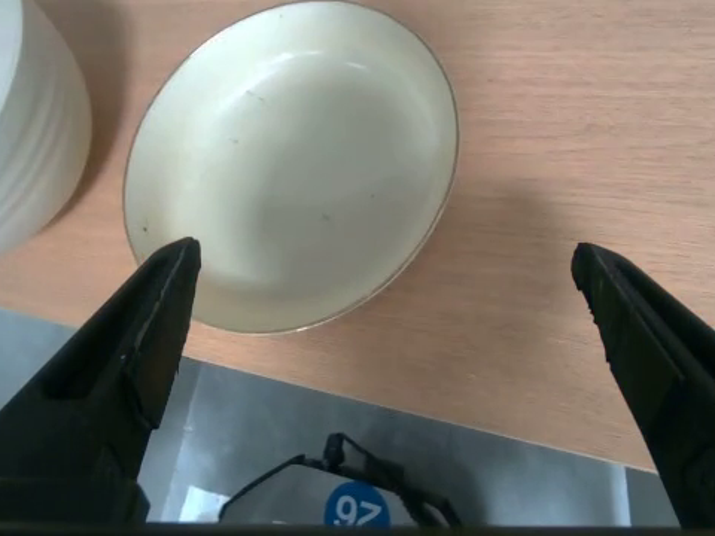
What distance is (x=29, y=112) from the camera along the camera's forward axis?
199 millimetres

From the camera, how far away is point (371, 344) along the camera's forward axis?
196 millimetres

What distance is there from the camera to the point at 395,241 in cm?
19.8

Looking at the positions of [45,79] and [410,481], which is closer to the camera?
[45,79]

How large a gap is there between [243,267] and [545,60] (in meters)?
0.165

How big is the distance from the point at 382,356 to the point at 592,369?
77 mm

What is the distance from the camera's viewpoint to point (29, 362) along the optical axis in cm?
65.7

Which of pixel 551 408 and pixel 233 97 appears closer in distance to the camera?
pixel 551 408

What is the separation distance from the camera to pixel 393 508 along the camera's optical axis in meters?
0.761

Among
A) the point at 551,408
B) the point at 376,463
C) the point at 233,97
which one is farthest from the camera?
the point at 376,463

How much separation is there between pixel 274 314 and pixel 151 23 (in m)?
0.214

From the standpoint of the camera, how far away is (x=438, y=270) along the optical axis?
19.8 cm

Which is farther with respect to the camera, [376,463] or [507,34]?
[376,463]

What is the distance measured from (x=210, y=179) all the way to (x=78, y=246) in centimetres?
8.9

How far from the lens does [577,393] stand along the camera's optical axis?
0.559ft

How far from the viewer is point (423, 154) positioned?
8.19 inches

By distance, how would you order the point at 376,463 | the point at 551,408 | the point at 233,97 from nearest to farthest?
the point at 551,408 < the point at 233,97 < the point at 376,463

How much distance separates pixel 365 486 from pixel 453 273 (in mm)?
700

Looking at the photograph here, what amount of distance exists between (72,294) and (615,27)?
289 millimetres

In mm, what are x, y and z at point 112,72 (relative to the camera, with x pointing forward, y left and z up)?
(287, 148, 118)

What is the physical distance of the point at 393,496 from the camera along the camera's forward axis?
776 mm

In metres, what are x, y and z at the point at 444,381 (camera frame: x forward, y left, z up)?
(0.184, -0.033, -0.043)

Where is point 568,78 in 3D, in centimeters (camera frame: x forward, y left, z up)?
(20.7, -9.1, 8.2)
